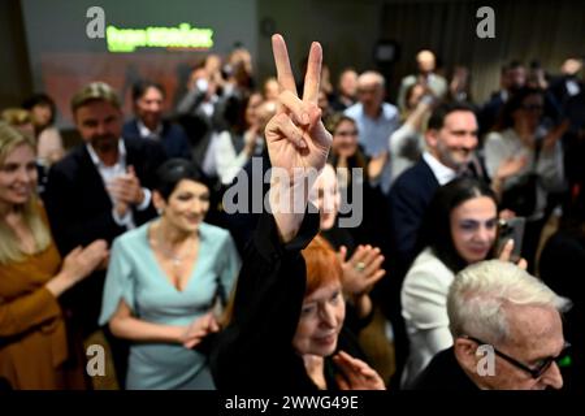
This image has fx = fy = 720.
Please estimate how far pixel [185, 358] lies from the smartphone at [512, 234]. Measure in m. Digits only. 0.84
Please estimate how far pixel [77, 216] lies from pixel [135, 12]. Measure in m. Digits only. 1.01
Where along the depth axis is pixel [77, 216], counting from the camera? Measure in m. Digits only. 2.03
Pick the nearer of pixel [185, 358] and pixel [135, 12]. pixel [135, 12]
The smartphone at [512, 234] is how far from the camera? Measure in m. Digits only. 1.59
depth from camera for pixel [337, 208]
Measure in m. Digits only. 1.55
